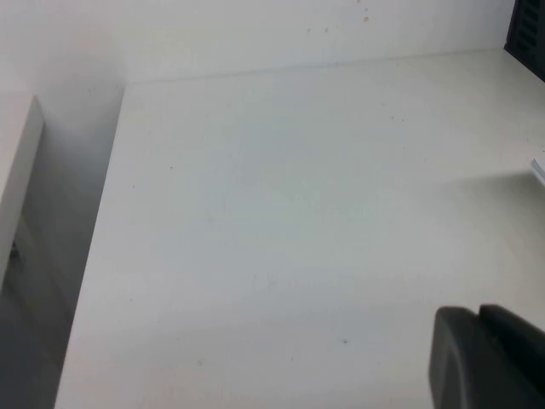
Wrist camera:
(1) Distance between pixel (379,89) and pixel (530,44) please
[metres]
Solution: 0.168 metres
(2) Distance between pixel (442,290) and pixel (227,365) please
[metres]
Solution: 0.139 metres
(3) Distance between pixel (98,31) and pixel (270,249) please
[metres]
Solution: 0.315 metres
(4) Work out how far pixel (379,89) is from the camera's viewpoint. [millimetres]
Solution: 527 millimetres
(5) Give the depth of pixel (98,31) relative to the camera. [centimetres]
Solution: 52.0 centimetres
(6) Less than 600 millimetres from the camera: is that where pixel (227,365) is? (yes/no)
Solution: yes
